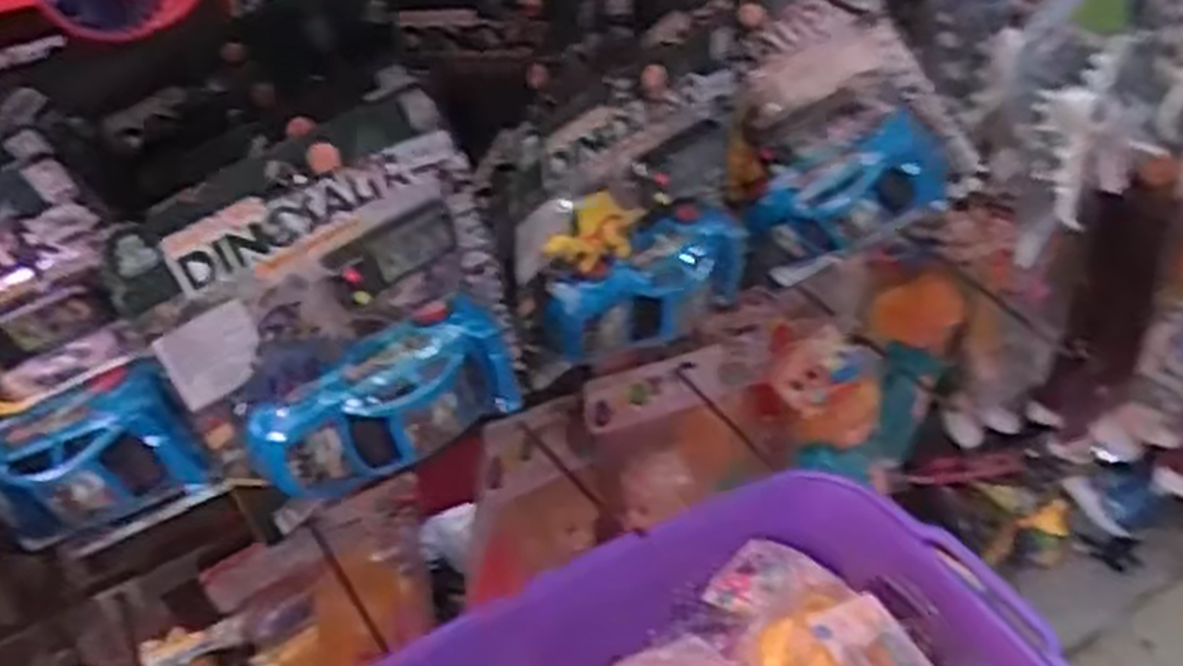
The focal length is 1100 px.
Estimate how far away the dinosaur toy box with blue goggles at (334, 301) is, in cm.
62.3
